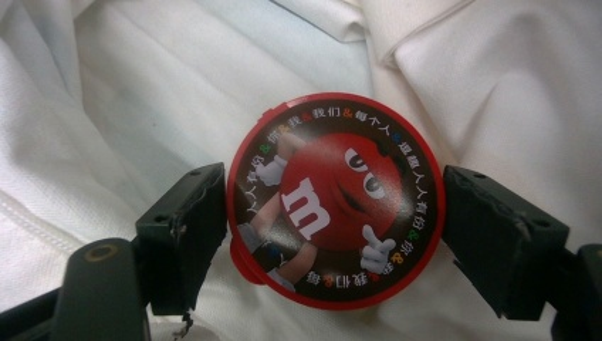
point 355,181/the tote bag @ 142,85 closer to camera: Point 355,181
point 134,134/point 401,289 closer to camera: Point 401,289
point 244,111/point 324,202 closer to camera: Point 324,202
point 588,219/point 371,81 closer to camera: Point 588,219
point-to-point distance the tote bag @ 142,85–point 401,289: 6.8 inches
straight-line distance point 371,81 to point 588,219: 4.7 inches
